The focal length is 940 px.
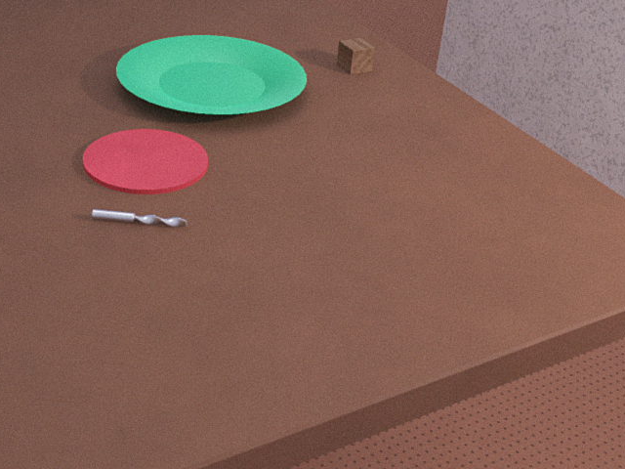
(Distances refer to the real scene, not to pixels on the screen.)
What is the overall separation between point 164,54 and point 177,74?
0.032 m

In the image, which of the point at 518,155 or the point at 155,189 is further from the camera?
the point at 518,155

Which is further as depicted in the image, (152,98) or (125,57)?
(125,57)

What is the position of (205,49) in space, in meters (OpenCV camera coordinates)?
(-0.100, -0.173, 0.874)

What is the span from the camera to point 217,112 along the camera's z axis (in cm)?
75.7

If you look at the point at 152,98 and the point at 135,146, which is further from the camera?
the point at 152,98

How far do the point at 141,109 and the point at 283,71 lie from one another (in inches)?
5.48

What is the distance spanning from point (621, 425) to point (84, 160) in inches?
42.73

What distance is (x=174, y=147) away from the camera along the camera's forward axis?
0.727 meters

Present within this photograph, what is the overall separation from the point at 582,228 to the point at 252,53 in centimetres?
35.6

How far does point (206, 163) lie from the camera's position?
0.710 m

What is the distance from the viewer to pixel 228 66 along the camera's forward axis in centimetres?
86.1

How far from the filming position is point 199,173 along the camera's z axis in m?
0.697

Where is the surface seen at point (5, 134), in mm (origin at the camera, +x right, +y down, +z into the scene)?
(-238, -78, 728)

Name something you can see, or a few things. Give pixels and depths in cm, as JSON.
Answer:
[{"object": "coaster", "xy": [145, 161], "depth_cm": 70.4}, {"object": "plate", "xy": [211, 74], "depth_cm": 84.4}, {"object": "block", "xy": [355, 56], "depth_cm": 87.2}]

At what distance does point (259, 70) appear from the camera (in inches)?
33.69

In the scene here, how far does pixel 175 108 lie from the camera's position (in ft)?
2.481

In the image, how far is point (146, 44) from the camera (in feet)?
2.820
